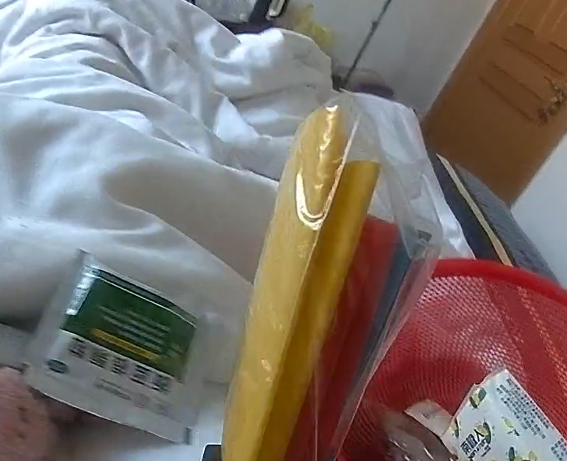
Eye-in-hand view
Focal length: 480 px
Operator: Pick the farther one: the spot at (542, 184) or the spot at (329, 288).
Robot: the spot at (542, 184)
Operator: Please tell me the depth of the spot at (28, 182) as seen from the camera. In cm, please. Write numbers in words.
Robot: twenty-five centimetres
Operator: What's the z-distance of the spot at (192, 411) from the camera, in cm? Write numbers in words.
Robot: twenty-two centimetres
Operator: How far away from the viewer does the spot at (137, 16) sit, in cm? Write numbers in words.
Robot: sixty-three centimetres
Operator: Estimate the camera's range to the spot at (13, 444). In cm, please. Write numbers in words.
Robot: fifteen centimetres
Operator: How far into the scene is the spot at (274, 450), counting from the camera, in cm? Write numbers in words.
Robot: eight centimetres
